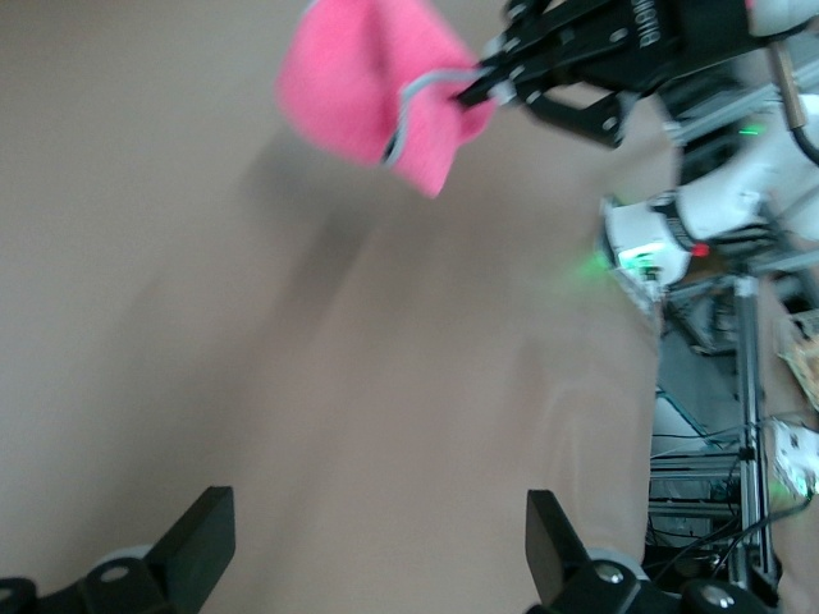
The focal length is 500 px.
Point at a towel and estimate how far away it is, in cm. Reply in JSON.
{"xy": [379, 90], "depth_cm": 37.4}
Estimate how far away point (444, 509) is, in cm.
58.5
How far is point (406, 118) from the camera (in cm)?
36.5
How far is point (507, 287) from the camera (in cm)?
77.5
